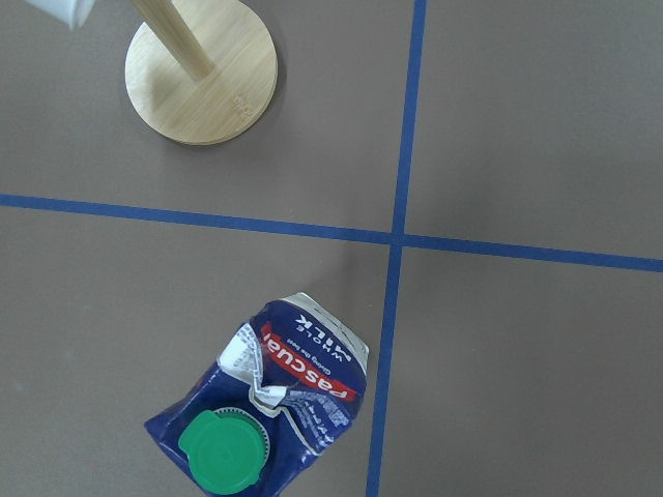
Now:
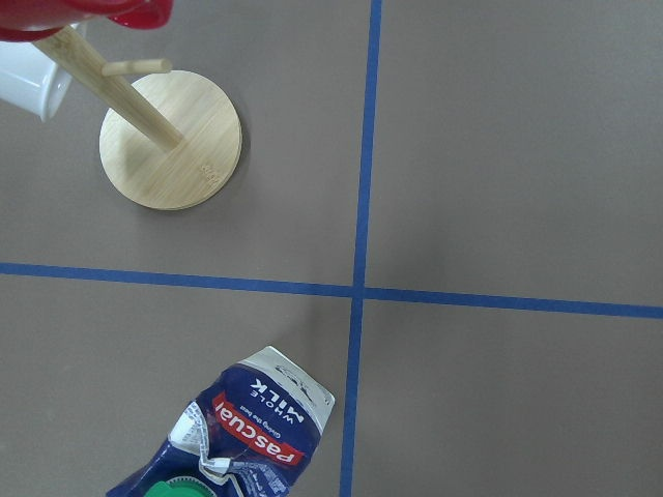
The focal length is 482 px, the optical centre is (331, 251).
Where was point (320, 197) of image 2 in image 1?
[360, 136]
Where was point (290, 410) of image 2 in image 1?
[337, 348]
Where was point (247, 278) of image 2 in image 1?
[279, 220]
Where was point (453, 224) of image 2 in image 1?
[502, 170]
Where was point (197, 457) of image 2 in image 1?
[247, 385]
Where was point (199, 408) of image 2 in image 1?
[253, 330]
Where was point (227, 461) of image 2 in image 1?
[283, 389]
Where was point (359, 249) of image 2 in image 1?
[400, 193]
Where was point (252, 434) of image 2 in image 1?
[301, 368]
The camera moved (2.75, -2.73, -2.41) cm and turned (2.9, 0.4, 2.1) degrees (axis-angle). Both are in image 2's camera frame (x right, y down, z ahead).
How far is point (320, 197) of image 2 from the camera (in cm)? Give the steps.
Match in image 1: (360, 136)
Lens distortion: small
With the camera's turn undone = (360, 136) rotated by (-2.9, -0.4, -2.1) degrees = (353, 161)
Disparity in y = 161 - 197 = -36 px
Pixels from centre = 161 - 251 = -90 px
Depth = (focal length · move down - pixels from centre · move ahead) / disparity = (482 · (-2.73) - (-90) · (-2.41)) / (-36) = (-1315.86 - 216.9) / (-36) = -1532.76 / (-36) = 42.6 cm
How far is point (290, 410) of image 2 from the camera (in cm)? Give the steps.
Match in image 1: (337, 348)
Lens distortion: small
With the camera's turn undone = (337, 348) rotated by (-2.9, -0.4, -2.1) degrees = (338, 373)
Disparity in x = 338 - 290 = 48 px
Pixels from centre = 338 - 331 = 7 px
Depth = (focal length · move right - pixels from centre · move ahead) / disparity = (482 · 2.75 - 7 · (-2.41)) / 48 = (1325.5 - (-16.87)) / 48 = 1342.37 / 48 = 28.0 cm
